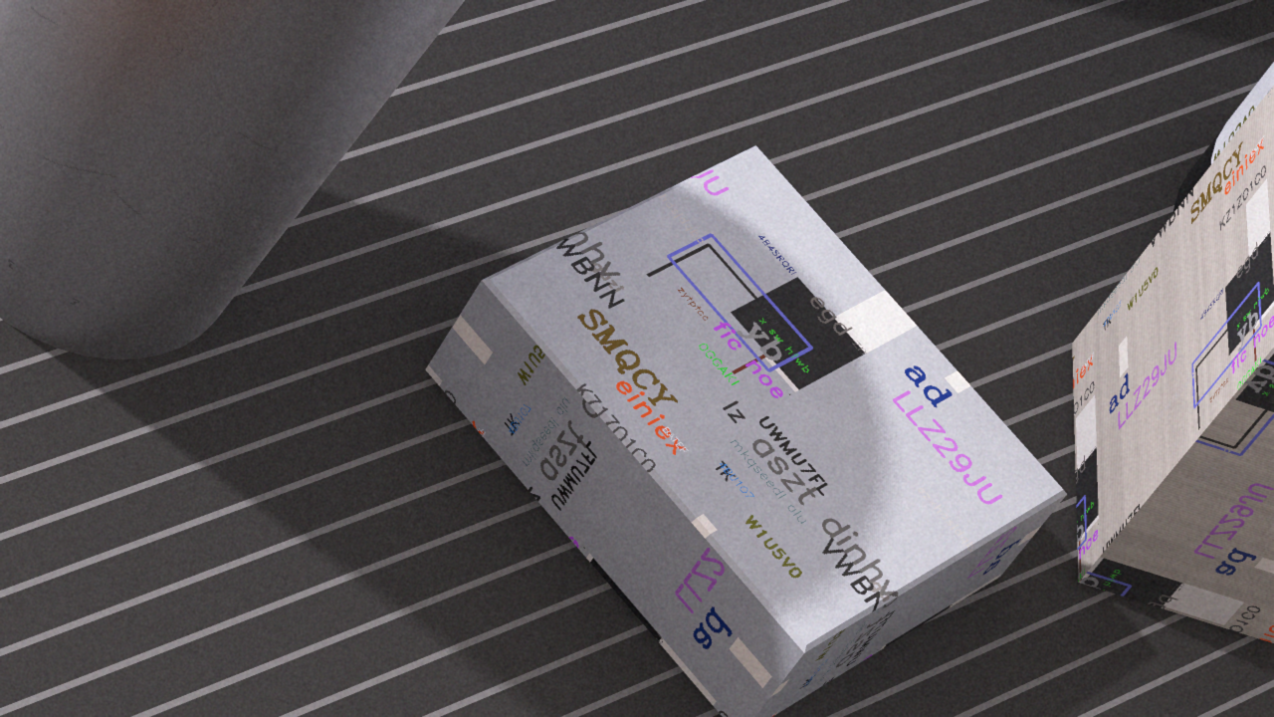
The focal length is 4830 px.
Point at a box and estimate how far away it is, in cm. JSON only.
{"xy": [743, 434], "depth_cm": 79.9}
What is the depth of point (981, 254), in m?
0.891
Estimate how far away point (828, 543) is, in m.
0.792
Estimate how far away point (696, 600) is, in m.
0.789
